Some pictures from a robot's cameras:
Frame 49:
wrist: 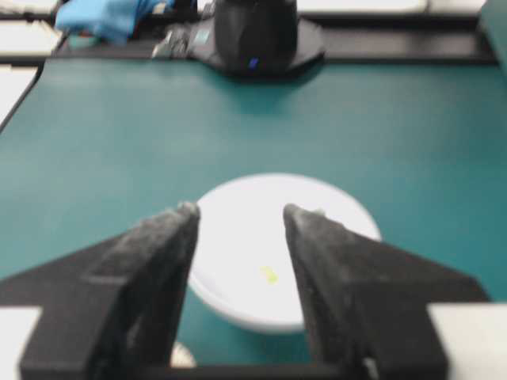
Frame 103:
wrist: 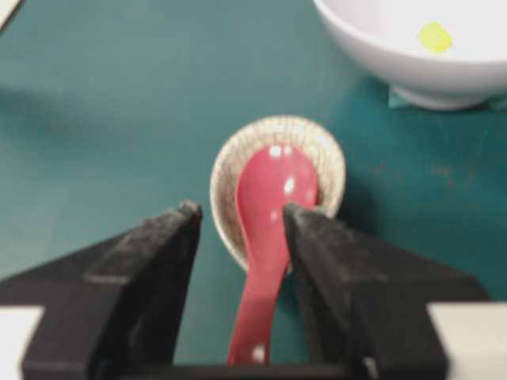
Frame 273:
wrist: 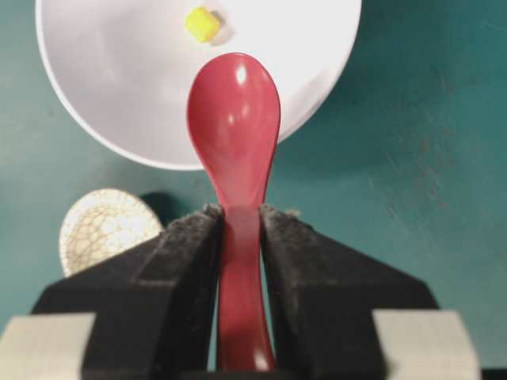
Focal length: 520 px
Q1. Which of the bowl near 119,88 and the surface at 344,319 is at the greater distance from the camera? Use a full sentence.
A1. Of the bowl near 119,88 and the surface at 344,319, the one farther from the camera is the bowl near 119,88.

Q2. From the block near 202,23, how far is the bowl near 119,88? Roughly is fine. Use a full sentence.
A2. The distance from the block near 202,23 to the bowl near 119,88 is 52 mm.

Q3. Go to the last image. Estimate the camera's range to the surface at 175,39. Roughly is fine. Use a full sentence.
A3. The photo places the surface at 175,39 at a depth of 272 mm.

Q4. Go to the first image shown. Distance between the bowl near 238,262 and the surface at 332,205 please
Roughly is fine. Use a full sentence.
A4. As the crow flies, the bowl near 238,262 to the surface at 332,205 is 93 mm.

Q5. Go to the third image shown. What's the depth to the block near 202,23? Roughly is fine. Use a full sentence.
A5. Along the camera's viewing axis, the block near 202,23 is 256 mm out.

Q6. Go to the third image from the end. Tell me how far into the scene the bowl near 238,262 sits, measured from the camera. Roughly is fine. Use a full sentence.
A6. The range from the camera to the bowl near 238,262 is 428 mm.

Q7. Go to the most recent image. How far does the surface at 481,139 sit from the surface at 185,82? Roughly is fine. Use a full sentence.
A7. The distance from the surface at 185,82 to the surface at 481,139 is 154 mm.

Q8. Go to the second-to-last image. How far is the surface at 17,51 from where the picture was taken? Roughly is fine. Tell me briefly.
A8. The surface at 17,51 is at a depth of 374 mm.

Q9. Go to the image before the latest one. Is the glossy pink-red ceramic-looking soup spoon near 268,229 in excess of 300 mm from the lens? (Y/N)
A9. N

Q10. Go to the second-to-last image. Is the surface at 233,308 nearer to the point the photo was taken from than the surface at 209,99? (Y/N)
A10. Y

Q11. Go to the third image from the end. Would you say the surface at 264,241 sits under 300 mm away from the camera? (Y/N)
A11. N

